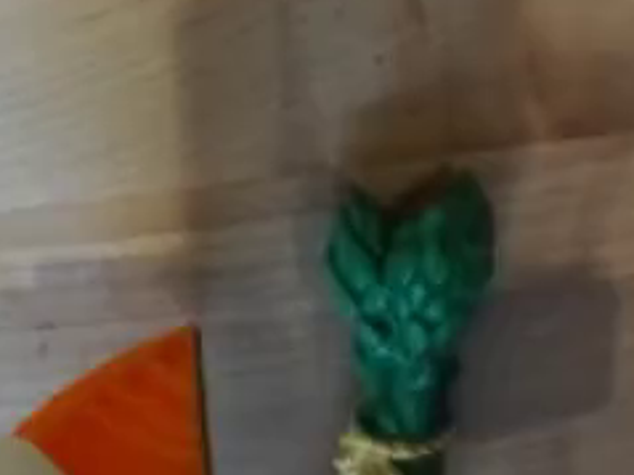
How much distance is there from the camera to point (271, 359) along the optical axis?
0.21 meters

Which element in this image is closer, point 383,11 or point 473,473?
point 383,11

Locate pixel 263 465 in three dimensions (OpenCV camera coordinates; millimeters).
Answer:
(-12, 53, 220)

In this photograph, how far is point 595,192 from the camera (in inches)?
8.50

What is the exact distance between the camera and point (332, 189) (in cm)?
20.3

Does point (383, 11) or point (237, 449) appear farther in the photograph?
point (237, 449)

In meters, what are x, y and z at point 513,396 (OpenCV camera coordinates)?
(0.045, 0.037, 0.228)

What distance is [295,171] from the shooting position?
0.20 m

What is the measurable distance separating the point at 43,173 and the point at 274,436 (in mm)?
79

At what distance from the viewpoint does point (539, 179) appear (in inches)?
8.36

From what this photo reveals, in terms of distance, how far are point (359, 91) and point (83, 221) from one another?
0.06 metres

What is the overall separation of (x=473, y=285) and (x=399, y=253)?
0.02m

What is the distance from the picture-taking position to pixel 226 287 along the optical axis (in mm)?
205

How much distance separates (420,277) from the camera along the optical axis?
0.18 metres

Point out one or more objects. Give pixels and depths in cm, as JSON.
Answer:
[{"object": "vegetable", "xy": [399, 428], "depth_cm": 20.0}]

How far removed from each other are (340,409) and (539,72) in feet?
0.27

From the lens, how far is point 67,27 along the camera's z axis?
0.601 feet
